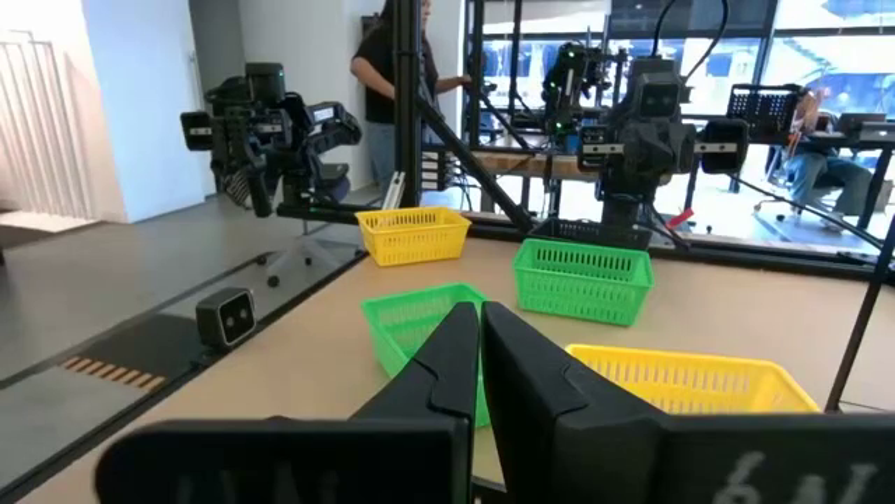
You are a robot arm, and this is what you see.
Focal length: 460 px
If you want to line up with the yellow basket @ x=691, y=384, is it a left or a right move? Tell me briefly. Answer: From what I can see, right.
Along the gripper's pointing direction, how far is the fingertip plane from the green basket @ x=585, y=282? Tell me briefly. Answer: Around 36.1 centimeters forward.
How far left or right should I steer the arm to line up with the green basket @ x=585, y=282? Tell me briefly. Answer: Roughly 14.1 centimeters right for the green basket @ x=585, y=282.
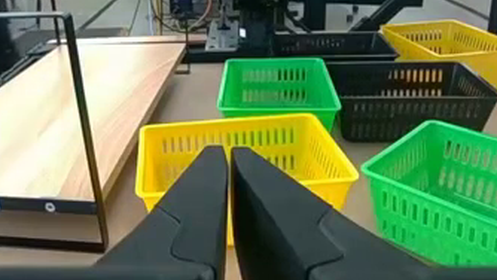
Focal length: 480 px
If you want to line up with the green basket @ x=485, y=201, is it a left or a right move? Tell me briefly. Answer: From what I can see, right.
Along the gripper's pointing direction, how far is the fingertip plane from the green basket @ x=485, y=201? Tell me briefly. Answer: Around 27.2 centimeters forward.
